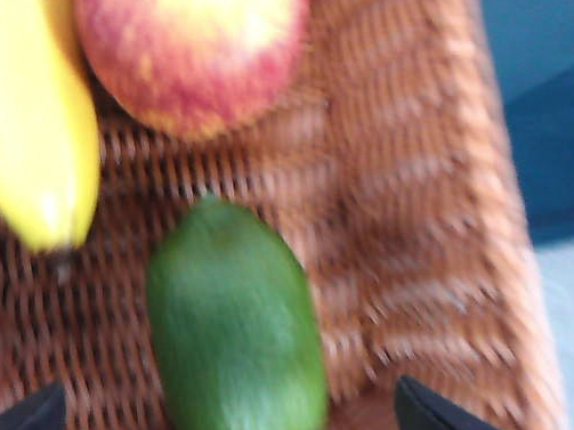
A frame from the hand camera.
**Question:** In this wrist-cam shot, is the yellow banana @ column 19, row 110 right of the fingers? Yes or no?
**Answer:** no

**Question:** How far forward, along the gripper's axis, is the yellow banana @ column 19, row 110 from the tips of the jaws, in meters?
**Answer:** 0.054 m

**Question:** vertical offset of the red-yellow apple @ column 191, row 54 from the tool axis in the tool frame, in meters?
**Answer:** up: 0.076 m

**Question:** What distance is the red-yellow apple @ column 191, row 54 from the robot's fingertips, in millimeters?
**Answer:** 90 mm

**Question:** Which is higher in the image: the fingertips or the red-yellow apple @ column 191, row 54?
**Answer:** the red-yellow apple @ column 191, row 54

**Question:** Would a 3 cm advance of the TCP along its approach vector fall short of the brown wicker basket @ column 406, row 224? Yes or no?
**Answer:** yes

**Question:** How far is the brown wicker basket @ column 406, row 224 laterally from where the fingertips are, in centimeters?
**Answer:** right: 5.9 cm

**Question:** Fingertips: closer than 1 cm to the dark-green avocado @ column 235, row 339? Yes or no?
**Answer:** no

